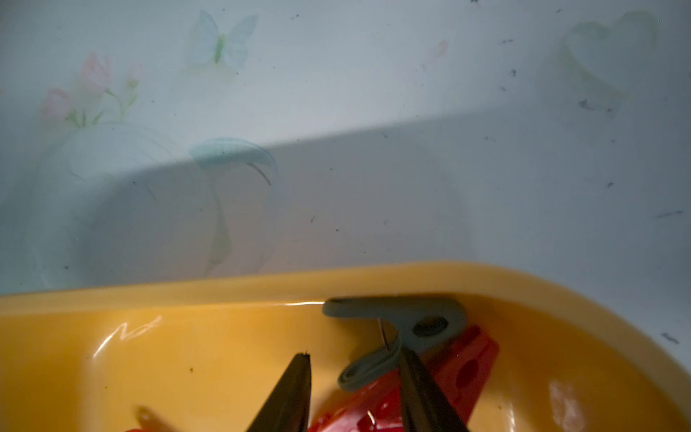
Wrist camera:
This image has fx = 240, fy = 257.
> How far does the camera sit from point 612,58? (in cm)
Point 612,58 sits about 10.9 centimetres away.
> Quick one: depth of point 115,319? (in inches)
Roughly 5.4 inches.
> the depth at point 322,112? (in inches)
That's 5.3 inches.
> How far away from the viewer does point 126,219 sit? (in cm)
About 15.3 centimetres from the camera.
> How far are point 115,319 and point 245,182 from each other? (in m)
Approximately 0.103 metres.
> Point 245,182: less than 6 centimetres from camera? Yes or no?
No
